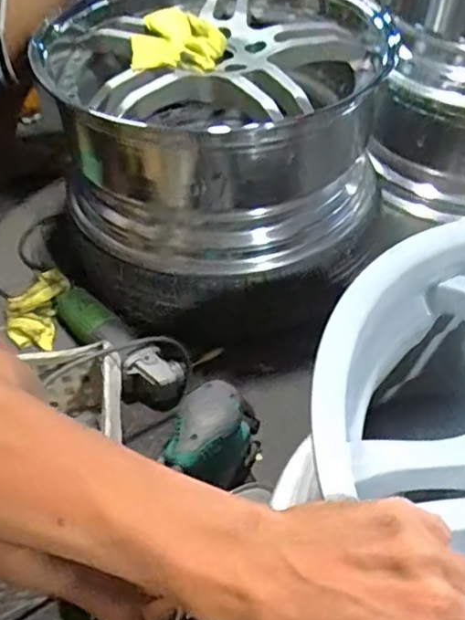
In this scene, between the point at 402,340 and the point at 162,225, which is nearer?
the point at 402,340

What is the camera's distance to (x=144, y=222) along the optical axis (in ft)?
2.88

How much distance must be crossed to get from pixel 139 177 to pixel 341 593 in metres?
0.68

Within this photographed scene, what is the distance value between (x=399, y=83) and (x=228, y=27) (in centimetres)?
35.9

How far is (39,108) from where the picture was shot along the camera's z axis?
1.49 metres

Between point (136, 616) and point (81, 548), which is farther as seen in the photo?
point (136, 616)

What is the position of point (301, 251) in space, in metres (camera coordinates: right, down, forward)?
(0.098, -0.083, 0.870)

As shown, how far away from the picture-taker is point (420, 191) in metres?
1.38

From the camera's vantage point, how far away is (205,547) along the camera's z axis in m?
0.27

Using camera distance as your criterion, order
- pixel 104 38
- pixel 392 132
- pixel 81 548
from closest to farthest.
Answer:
pixel 81 548
pixel 104 38
pixel 392 132

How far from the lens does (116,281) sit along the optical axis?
3.014 ft

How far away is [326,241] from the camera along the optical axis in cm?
88.2

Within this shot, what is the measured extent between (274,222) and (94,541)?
631 millimetres

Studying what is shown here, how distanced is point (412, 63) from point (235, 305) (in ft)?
1.95

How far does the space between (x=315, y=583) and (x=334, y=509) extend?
0.119 feet

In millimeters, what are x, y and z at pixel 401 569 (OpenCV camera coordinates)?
(73, 111, 263)

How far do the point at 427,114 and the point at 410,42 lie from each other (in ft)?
0.43

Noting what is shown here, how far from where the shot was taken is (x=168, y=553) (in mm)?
259

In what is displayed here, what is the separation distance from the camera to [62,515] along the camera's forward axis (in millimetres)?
256

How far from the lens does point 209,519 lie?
27.2cm

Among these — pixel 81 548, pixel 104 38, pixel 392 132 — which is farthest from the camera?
pixel 392 132

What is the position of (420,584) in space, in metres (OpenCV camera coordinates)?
(0.079, 0.116, 0.257)
